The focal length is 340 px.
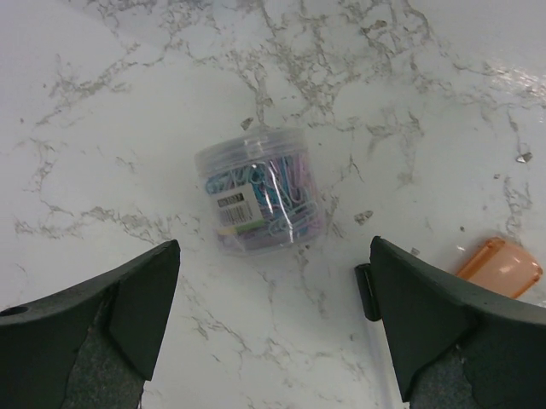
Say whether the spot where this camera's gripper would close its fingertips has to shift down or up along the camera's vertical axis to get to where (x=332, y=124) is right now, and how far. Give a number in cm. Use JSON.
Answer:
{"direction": "up", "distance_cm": 6.4}

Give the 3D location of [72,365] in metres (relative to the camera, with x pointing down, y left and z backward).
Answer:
(0.035, 0.045, -0.073)

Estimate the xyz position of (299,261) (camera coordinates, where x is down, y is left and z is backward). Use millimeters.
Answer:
(34, -14, -208)

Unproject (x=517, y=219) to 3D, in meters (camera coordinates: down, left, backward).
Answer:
(0.007, -0.120, -0.165)

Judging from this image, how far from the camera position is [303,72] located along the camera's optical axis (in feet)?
0.624

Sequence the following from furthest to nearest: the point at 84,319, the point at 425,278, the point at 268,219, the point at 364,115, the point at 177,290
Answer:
1. the point at 177,290
2. the point at 364,115
3. the point at 268,219
4. the point at 425,278
5. the point at 84,319

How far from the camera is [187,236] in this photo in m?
0.234

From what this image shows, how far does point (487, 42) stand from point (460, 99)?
0.028m

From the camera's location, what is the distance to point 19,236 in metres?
0.295

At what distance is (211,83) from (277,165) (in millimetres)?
88

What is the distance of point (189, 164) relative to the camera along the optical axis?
0.224 m

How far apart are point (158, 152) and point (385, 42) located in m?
0.158

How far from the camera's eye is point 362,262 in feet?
0.640

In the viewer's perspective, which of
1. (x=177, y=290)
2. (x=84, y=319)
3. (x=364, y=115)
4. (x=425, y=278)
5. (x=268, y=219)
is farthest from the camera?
(x=177, y=290)

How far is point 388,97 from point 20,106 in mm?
286

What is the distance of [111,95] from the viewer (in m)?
0.238

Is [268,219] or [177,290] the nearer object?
[268,219]

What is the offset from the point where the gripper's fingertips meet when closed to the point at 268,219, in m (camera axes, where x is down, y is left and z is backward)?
(-0.012, 0.003, -0.007)

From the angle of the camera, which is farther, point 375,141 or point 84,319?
point 375,141

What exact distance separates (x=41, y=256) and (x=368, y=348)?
27.9 centimetres

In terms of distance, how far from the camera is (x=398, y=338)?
0.381ft

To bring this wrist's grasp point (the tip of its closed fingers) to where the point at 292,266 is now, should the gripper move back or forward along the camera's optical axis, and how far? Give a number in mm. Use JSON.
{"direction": "forward", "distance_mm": 61}

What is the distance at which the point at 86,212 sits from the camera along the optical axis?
263mm

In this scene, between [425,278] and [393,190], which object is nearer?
[425,278]

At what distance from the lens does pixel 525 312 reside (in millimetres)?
70

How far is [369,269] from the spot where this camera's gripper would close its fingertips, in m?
0.068

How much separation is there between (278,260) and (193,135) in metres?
0.099
